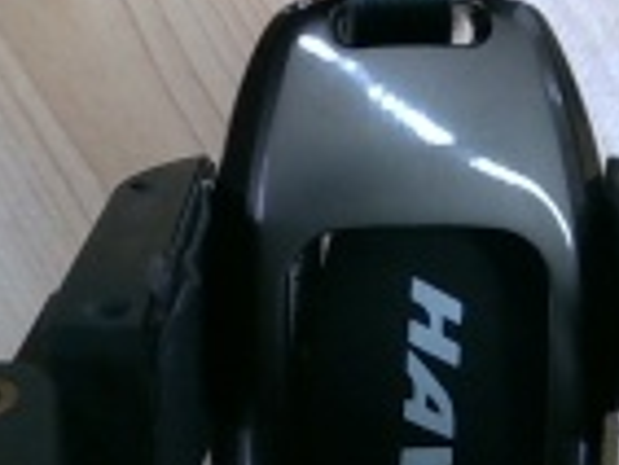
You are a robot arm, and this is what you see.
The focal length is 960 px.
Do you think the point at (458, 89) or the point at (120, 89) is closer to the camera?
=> Looks like the point at (458, 89).
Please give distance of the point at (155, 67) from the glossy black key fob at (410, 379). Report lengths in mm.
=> Around 98 millimeters.
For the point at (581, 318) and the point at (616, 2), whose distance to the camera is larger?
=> The point at (616, 2) is farther.
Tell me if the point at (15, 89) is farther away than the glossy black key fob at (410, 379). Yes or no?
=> Yes
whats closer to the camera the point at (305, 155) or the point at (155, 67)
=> It looks like the point at (305, 155) is nearer.
